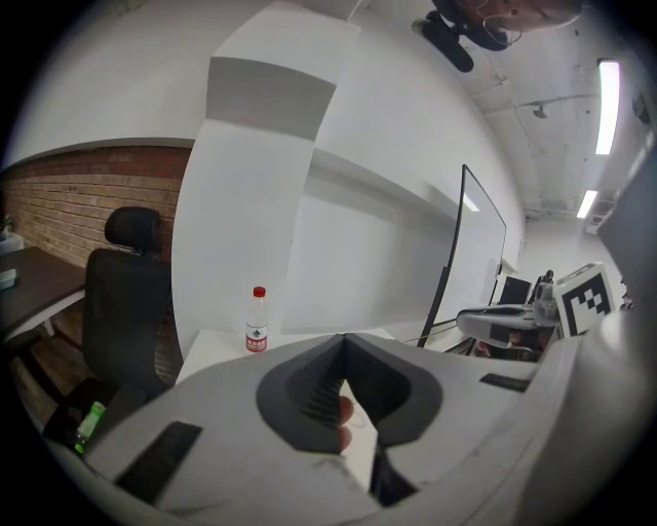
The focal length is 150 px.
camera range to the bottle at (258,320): 36.7cm
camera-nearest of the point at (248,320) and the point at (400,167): The point at (248,320)
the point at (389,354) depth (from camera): 7.2cm
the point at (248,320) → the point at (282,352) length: 35.9cm
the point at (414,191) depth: 67.1cm
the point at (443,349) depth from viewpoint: 151.6cm
